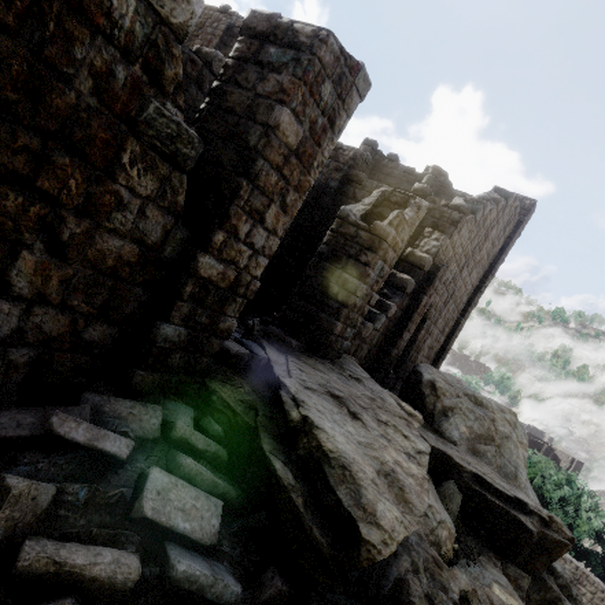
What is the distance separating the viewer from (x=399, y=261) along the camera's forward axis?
1507cm

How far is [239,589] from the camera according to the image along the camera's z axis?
13.0ft

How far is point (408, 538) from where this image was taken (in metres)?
7.04

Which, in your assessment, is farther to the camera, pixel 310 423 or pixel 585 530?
pixel 585 530

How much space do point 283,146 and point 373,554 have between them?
15.5 ft

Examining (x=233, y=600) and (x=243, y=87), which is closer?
(x=233, y=600)

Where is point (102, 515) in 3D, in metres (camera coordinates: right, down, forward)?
(-1.78, 1.90, 3.90)

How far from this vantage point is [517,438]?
16.6 m

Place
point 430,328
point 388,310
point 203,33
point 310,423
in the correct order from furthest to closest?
point 203,33, point 430,328, point 388,310, point 310,423

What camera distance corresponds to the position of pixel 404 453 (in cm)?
697

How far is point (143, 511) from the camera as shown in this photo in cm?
391

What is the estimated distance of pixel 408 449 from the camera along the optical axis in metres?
7.19

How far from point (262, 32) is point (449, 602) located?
326 inches

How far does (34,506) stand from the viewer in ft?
11.3

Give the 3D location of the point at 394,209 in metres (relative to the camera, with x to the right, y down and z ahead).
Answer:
(2.23, -2.23, 10.58)

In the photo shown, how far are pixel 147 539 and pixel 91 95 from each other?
3.94m

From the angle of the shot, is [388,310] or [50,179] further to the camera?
[388,310]

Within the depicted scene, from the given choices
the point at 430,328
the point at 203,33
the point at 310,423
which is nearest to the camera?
the point at 310,423

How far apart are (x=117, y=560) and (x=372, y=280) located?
7.59 metres

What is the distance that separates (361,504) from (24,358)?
149 inches

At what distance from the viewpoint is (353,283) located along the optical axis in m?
9.46

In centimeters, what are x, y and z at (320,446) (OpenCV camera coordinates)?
(23, 175, 524)

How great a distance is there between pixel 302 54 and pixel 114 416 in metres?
4.77
